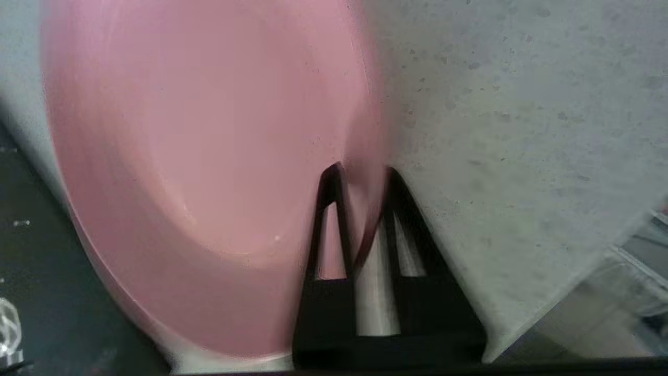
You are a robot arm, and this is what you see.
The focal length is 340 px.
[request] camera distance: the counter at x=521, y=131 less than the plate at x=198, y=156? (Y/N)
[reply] Y
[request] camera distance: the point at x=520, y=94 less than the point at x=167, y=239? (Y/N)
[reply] Y
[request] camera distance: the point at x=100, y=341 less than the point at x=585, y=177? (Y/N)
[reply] N
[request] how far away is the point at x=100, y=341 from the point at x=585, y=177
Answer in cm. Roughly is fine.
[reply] around 28cm
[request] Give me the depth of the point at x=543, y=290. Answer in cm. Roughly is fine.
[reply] around 12cm
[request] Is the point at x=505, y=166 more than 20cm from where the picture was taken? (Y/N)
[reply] N
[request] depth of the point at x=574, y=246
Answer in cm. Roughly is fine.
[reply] around 12cm
